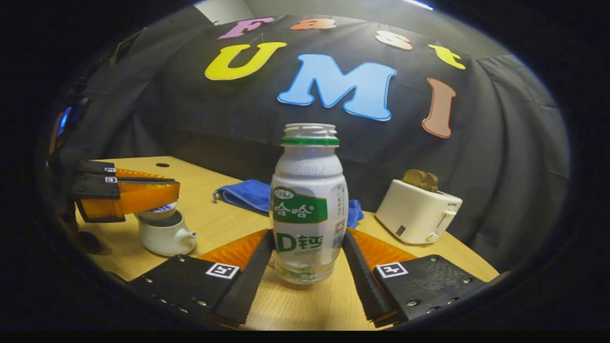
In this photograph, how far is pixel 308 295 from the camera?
13.4 centimetres

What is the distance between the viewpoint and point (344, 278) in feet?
0.577

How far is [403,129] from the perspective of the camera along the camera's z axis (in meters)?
0.459

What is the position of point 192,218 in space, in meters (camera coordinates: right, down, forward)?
(-0.196, 0.093, 0.227)

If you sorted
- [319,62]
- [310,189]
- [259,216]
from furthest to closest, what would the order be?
[319,62], [259,216], [310,189]

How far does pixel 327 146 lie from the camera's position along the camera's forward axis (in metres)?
0.105

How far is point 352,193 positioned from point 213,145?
55.9 cm

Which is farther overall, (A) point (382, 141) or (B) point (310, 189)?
(A) point (382, 141)

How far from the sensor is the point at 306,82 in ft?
1.569

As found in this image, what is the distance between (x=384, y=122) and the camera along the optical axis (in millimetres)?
467

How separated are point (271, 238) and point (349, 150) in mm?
433

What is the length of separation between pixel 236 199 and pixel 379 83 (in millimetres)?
600

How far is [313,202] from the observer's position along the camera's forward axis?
10.3cm

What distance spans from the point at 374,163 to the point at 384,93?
10.98 inches

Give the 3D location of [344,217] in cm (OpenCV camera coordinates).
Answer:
(3.0, 4.0, 12.0)

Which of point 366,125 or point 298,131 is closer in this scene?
point 298,131

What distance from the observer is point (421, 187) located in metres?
0.351

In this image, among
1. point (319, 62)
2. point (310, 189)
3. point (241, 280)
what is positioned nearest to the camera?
point (241, 280)

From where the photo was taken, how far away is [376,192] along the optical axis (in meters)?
0.516

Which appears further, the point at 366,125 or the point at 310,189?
the point at 366,125

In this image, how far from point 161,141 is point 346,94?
82.5 centimetres

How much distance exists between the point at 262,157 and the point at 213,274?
520mm

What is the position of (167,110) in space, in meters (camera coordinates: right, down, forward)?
(-0.614, -0.325, 0.477)
